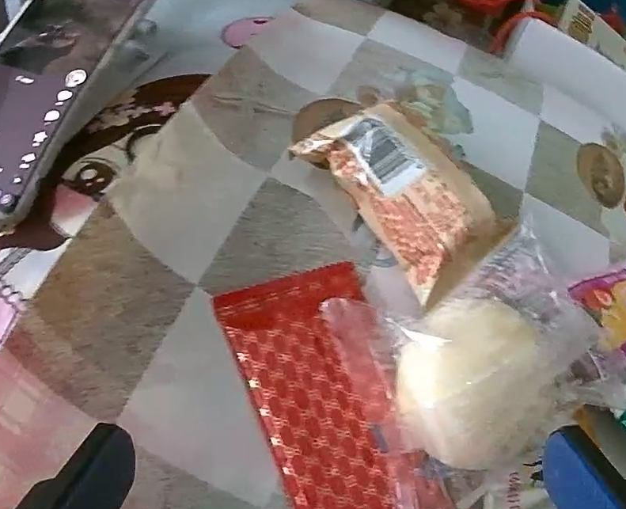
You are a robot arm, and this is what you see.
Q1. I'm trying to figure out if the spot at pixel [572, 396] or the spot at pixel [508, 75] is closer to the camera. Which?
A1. the spot at pixel [572, 396]

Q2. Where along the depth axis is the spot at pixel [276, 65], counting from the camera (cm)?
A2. 26.0 cm

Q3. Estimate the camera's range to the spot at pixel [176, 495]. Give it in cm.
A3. 15.0 cm

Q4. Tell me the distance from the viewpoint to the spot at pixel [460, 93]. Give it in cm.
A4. 27.8 cm

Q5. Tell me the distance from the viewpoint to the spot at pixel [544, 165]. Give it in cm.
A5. 26.2 cm

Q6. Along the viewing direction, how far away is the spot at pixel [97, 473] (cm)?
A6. 8.6 cm

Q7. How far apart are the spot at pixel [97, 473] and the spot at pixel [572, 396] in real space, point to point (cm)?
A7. 13.4 cm

